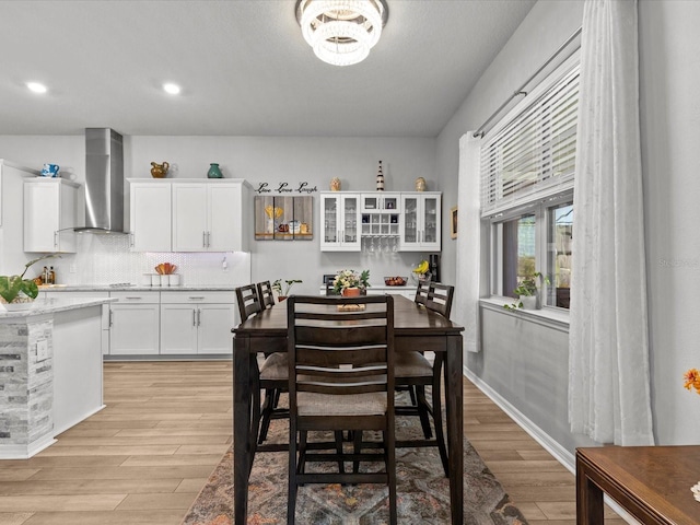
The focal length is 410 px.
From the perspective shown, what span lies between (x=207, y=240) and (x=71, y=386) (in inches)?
97.7

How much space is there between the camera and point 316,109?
15.0 ft

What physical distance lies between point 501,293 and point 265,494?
2.66 metres

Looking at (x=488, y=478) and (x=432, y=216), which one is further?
(x=432, y=216)

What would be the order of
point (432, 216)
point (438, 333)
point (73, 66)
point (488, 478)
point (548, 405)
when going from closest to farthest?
point (438, 333)
point (488, 478)
point (548, 405)
point (73, 66)
point (432, 216)

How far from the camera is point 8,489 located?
210cm

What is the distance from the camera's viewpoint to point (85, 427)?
291 centimetres

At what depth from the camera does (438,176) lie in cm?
552

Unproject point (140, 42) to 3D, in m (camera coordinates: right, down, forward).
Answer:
(-1.62, -1.70, 3.19)

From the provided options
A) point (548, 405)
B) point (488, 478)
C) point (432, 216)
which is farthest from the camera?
point (432, 216)

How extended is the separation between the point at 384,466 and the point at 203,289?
3.38 meters

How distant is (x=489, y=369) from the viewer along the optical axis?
142 inches

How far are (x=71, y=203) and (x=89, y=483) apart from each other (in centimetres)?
429

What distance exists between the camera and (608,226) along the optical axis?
1.75 metres

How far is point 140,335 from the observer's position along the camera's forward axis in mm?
4902

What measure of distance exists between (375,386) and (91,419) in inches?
100

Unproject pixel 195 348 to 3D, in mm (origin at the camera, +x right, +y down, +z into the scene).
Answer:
(-1851, 1027, 4930)

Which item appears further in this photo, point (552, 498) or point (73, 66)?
point (73, 66)

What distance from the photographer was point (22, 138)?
5410mm

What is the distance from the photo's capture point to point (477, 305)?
3.79 metres

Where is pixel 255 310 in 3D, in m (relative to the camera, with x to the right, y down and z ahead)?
(-0.58, 0.29, 2.51)

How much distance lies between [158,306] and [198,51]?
2.95 m

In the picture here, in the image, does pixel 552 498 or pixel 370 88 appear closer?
pixel 552 498
